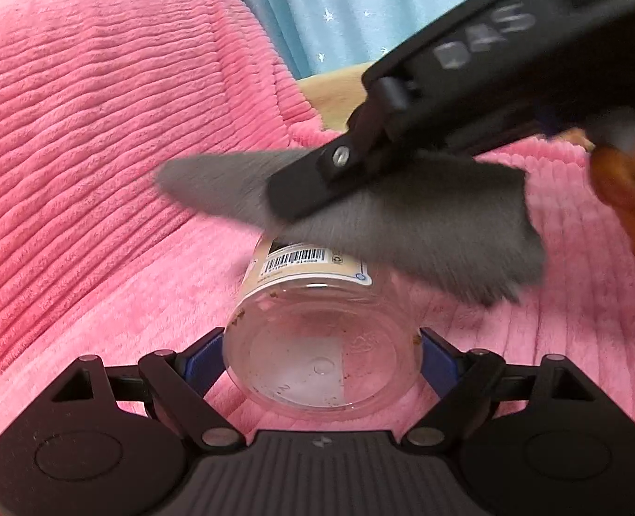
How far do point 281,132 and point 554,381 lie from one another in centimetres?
57.3

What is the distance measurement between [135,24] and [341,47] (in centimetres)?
38.5

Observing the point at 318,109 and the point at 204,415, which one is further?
the point at 318,109

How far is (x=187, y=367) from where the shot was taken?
0.355 feet

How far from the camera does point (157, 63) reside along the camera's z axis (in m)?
0.381

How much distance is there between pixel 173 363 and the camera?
10.7cm

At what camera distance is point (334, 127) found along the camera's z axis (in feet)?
2.004

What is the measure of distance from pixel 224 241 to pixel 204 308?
12.0 centimetres

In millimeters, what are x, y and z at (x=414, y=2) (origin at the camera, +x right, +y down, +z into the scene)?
(171, -462, 504)

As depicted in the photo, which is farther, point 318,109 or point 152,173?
point 318,109

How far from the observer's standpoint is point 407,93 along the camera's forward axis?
8.2 cm

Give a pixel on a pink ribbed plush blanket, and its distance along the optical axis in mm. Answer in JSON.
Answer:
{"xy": [89, 158], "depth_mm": 313}

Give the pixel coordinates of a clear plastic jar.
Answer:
(319,345)

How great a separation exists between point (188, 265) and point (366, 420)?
0.254 m

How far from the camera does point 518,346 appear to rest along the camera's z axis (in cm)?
16.3

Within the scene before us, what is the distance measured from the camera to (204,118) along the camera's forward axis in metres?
0.462

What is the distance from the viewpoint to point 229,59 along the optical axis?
1.618 ft

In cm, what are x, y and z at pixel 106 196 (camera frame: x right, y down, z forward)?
(-22.7, -6.8, 33.3)

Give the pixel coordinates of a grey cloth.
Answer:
(417, 224)

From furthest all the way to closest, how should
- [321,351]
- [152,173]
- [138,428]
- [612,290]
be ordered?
[152,173], [612,290], [321,351], [138,428]
